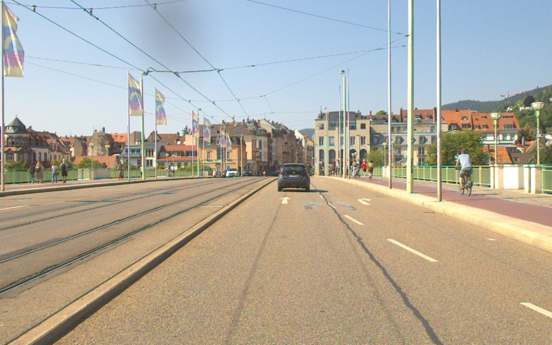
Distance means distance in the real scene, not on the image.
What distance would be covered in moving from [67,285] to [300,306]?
2810 millimetres

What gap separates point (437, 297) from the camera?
7.47m

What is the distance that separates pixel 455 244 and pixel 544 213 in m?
5.35

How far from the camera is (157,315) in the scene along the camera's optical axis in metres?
6.57

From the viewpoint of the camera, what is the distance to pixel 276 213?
1956 cm

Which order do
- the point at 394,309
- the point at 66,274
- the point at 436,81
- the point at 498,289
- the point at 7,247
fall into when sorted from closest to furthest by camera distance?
the point at 394,309, the point at 498,289, the point at 66,274, the point at 7,247, the point at 436,81

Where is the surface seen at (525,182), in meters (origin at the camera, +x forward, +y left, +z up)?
(28.99, -11.25, -0.42)

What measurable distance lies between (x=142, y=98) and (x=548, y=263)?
200ft

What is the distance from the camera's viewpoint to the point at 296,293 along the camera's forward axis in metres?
7.71

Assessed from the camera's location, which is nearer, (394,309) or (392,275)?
(394,309)

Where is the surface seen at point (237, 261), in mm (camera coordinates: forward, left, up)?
(10070, 593, -1319)

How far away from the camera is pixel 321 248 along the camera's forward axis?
37.9 feet

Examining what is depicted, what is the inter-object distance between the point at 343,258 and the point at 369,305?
3.41 metres

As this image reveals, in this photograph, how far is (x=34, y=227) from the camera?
14.7 meters

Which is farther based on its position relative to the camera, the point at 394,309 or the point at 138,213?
the point at 138,213

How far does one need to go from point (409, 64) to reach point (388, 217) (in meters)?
12.3

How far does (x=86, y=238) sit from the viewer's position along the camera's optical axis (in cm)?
1240

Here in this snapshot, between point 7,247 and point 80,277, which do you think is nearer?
point 80,277

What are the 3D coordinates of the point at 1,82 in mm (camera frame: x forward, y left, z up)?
(34887, 14720, 4624)

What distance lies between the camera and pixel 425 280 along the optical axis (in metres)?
8.56

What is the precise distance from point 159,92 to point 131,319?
69.2 m

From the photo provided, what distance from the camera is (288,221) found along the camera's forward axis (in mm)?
16733

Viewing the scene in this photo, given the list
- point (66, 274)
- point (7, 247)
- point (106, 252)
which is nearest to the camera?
point (66, 274)
